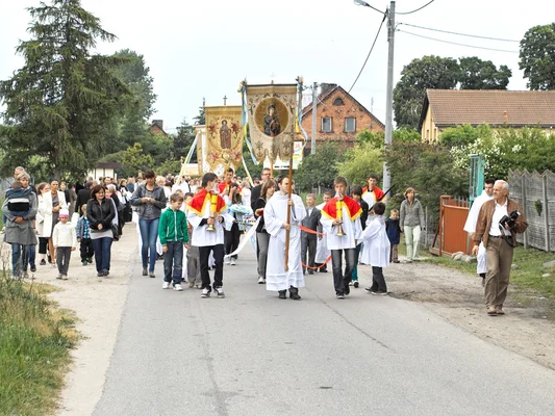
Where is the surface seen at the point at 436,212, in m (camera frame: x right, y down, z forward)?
(4.09, 0.12, 24.67)

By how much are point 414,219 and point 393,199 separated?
18.2 ft

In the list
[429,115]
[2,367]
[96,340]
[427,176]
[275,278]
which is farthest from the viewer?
[429,115]

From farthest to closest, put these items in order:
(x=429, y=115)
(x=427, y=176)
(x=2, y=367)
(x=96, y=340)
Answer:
(x=429, y=115), (x=427, y=176), (x=96, y=340), (x=2, y=367)

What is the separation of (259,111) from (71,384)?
54.6ft

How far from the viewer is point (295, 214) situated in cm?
1464

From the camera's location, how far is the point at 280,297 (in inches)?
563

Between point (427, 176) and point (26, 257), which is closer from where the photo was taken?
point (26, 257)

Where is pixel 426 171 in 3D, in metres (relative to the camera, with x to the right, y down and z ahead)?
(3.79, -0.94, 24.45)

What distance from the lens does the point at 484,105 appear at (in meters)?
71.6

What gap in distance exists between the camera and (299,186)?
52.9m

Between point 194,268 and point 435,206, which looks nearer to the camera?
point 194,268

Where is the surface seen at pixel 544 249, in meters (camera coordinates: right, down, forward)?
(5.66, 0.87, 20.43)

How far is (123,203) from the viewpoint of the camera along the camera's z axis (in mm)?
30644

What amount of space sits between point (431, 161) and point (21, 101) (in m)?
17.1

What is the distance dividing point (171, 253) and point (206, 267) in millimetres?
1346

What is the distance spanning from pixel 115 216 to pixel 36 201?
5.38ft

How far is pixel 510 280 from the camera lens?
17.3 metres

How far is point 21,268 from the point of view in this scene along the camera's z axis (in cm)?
1564

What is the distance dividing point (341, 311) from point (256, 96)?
11.9 m

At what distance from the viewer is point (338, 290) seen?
46.5ft

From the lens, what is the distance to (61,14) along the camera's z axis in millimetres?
35437

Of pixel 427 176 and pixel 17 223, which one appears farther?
pixel 427 176
